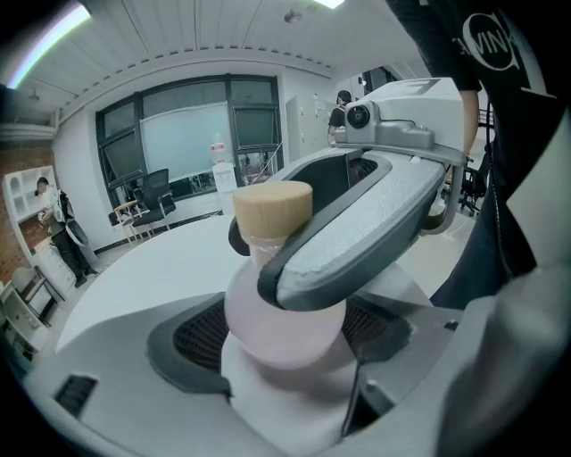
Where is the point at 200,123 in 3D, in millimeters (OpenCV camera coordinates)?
(-1447, -1759, 1737)

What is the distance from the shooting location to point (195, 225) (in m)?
0.284

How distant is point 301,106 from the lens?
164.6 cm

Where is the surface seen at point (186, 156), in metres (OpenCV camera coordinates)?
(-1.692, -1.206, 1.866)

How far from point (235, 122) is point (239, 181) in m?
1.097

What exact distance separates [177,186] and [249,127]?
1.692 metres

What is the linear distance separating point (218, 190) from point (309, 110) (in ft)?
6.208

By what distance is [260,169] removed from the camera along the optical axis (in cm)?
252.5

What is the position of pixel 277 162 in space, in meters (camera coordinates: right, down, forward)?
(-0.168, -1.324, 2.642)

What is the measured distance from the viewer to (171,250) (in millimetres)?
215

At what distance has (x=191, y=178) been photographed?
2.038 m

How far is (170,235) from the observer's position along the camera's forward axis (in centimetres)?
25.0

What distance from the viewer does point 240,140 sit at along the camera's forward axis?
215.6 cm

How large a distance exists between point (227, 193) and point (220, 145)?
2.319 ft

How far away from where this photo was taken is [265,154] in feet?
8.007

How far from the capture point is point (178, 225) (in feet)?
6.426

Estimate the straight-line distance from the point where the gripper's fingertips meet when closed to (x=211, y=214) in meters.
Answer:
2.483

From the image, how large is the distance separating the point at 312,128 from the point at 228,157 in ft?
4.575

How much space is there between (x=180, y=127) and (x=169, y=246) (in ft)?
8.786

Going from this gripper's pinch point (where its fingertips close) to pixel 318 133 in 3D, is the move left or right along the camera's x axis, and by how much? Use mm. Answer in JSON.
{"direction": "right", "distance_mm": 538}
